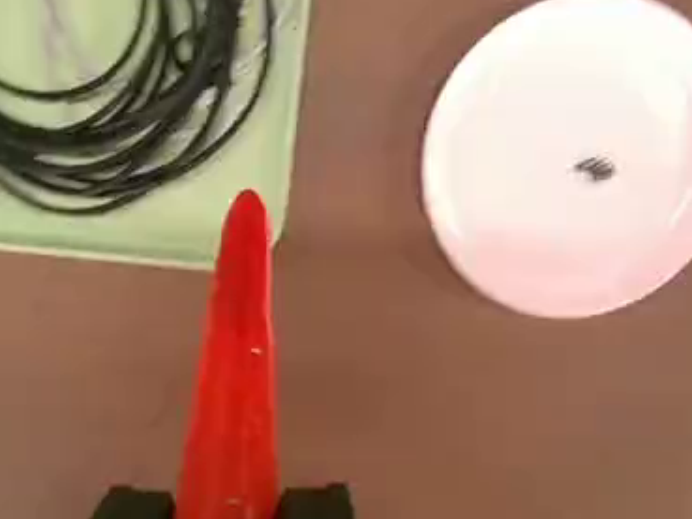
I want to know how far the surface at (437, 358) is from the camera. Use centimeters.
approx. 45.6cm
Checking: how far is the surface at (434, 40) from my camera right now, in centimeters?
approx. 42.2cm
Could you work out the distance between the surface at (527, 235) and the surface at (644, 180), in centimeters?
approx. 7.6cm
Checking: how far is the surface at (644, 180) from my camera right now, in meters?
approx. 0.450m
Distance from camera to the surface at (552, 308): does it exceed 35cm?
yes
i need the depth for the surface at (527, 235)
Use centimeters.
approx. 44.5cm
